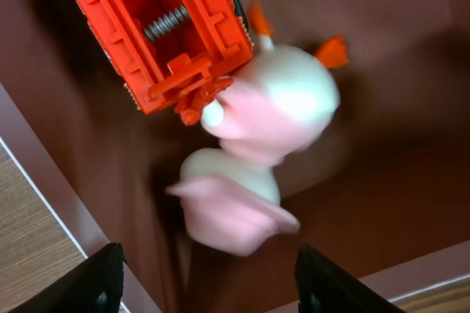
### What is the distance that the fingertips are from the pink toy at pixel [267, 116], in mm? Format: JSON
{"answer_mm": 62}

